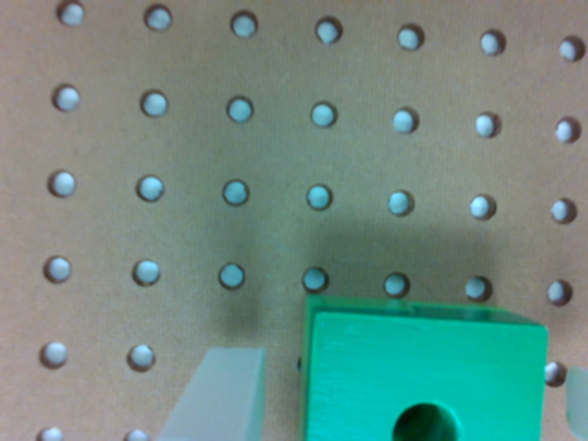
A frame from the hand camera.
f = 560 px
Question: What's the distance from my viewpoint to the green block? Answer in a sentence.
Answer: The green block lies at roughly 5.5 inches from the camera.

